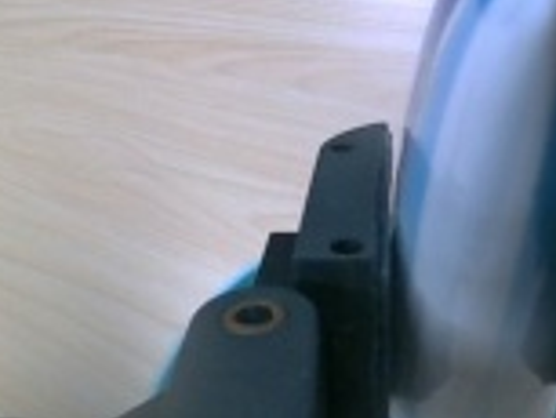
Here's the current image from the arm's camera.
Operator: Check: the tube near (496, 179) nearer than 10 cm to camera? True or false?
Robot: True.
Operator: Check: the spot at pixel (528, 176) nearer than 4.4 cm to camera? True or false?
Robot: False.
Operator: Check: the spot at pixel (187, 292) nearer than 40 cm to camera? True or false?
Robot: True.
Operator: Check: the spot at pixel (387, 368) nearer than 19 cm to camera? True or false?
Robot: True.
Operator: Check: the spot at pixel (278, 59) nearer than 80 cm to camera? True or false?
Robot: True.
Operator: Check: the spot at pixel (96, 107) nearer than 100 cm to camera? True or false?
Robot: True.
